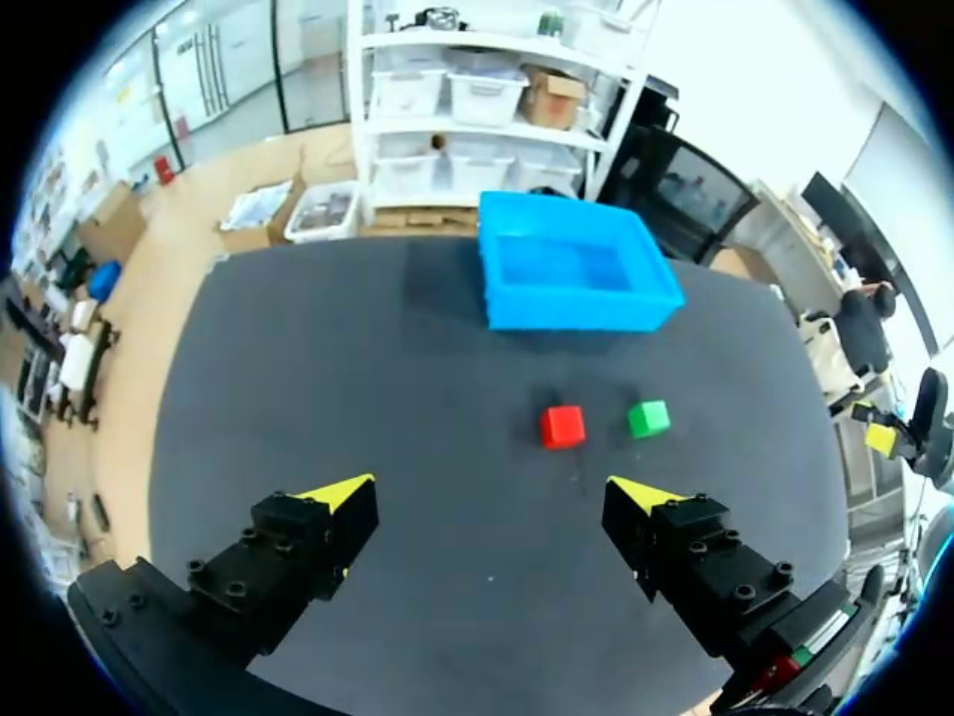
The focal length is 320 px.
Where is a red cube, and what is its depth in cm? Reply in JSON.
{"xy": [562, 427], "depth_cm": 26.6}
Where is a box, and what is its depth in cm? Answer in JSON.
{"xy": [582, 313], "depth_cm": 32.1}
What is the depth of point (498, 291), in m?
0.276
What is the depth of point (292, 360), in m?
0.276
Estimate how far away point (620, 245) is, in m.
0.416
